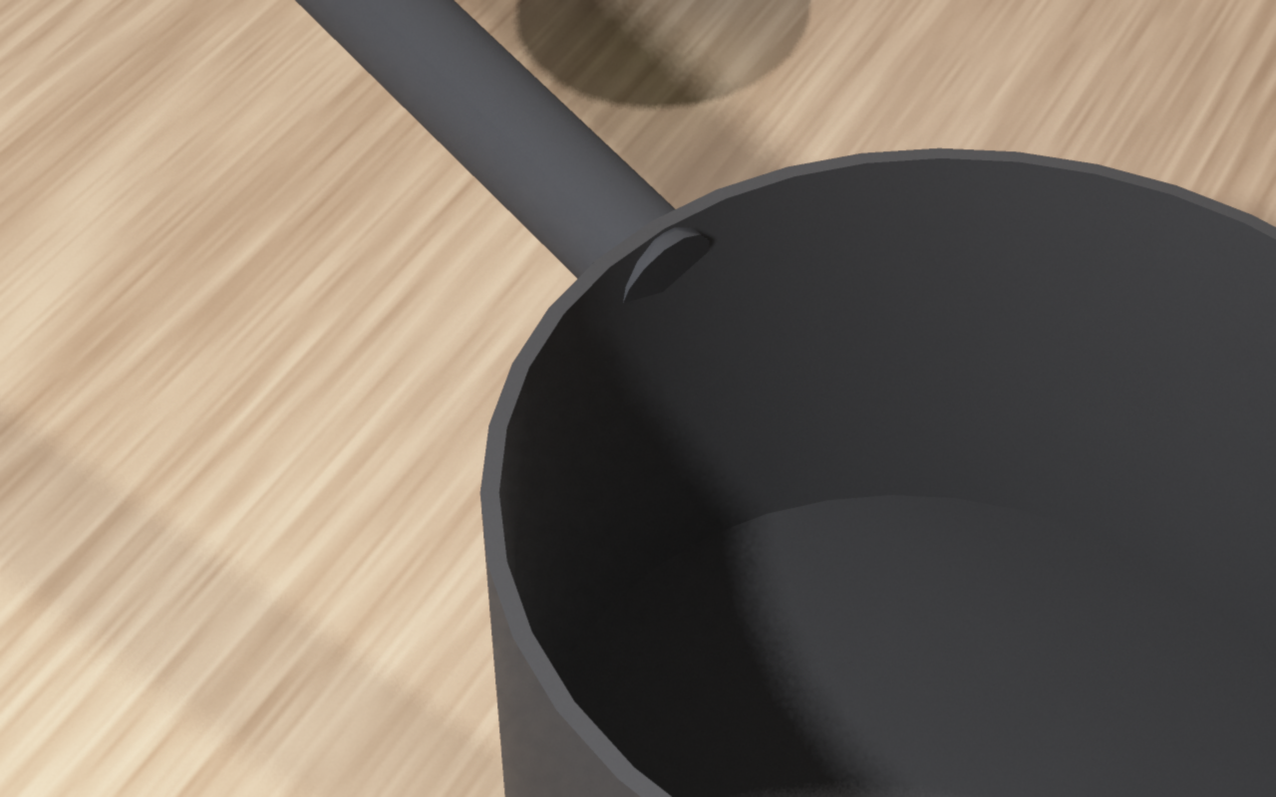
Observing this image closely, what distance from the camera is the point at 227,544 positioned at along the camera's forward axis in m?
0.460

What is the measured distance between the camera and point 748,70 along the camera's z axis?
0.580 m

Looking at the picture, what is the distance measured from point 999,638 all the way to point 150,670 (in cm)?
17.1

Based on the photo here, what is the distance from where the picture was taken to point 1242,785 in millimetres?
418

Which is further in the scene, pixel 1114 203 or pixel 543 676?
pixel 1114 203

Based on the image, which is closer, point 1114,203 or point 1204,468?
point 1114,203

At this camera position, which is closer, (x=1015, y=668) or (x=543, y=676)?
(x=543, y=676)

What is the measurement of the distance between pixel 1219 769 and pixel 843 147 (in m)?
0.202

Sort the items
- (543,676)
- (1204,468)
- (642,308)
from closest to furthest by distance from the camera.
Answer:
(543,676), (642,308), (1204,468)

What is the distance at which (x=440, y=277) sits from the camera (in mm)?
520

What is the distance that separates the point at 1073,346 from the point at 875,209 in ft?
0.172

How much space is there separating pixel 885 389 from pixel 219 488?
14.5cm

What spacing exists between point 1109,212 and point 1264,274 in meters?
0.031

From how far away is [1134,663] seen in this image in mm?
438

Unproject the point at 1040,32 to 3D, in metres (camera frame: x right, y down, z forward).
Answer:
(0.110, -0.100, 0.595)

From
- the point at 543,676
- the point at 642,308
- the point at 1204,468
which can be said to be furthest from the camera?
the point at 1204,468

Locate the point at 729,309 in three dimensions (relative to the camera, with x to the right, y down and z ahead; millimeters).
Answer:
(17, -17, 416)

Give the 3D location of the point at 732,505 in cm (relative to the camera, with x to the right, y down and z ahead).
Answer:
(2.0, 2.2, 45.6)

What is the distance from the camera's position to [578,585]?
1.399 feet

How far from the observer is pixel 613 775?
0.308 m

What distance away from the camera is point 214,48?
1.905ft

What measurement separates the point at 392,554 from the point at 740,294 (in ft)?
0.325

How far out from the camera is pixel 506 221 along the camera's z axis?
21.03 inches
